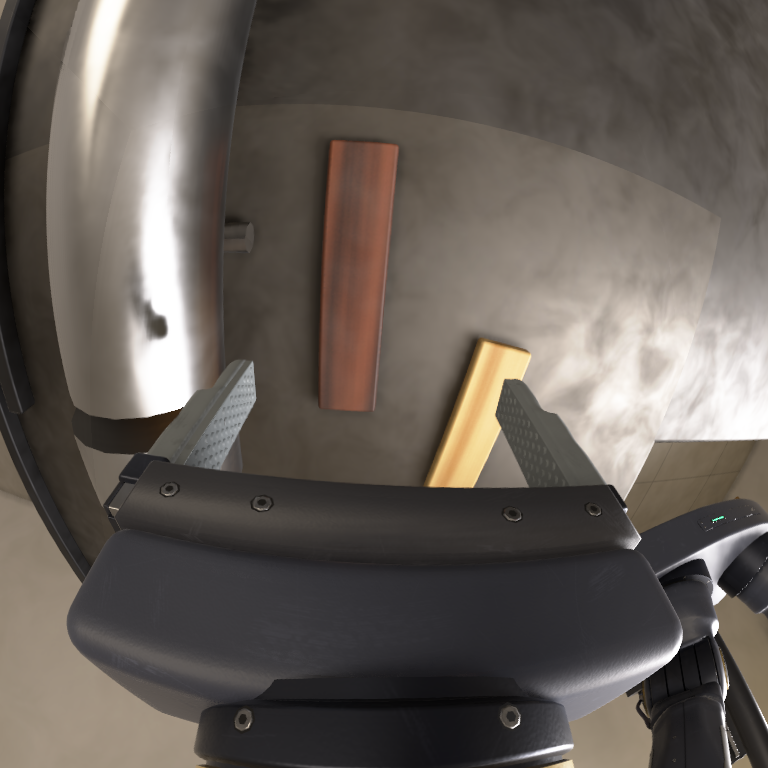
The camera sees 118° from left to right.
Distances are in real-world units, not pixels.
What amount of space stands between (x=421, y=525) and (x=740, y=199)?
493 millimetres

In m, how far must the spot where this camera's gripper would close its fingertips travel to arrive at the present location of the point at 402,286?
0.15

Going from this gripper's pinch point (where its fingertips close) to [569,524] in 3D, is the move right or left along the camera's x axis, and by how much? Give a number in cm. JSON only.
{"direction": "right", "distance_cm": 4.1}

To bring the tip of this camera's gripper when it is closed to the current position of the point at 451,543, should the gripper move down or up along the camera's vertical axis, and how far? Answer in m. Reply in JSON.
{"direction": "down", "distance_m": 0.027}

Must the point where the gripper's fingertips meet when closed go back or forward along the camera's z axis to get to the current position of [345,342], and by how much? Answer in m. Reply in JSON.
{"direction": "forward", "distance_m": 0.131}

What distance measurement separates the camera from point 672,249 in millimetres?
277

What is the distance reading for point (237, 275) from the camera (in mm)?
278

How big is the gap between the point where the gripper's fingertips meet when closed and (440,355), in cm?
16.4

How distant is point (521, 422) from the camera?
0.14 metres

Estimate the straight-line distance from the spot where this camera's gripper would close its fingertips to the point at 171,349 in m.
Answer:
0.11

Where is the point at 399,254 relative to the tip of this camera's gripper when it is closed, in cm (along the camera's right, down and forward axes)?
(1.4, -10.3, 11.5)

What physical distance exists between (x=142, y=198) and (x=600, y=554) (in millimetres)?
202

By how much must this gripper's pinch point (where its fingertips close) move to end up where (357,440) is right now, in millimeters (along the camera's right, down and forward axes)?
(-23, 51, 189)

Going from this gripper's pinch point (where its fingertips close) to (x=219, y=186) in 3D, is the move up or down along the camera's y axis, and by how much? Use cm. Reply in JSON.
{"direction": "up", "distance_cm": 10.6}

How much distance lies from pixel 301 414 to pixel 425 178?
0.750ft

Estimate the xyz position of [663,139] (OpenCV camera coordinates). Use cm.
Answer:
(26.3, -23.0, 22.9)

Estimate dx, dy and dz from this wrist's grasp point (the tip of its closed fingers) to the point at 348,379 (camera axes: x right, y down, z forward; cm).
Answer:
(-2.7, -0.6, 14.6)

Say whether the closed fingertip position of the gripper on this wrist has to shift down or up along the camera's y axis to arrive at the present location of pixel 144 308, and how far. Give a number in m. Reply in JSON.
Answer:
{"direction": "up", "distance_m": 0.038}

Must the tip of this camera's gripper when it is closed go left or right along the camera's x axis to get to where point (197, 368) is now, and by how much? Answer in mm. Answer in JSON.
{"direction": "left", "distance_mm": 100}

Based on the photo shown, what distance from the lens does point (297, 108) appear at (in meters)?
0.22
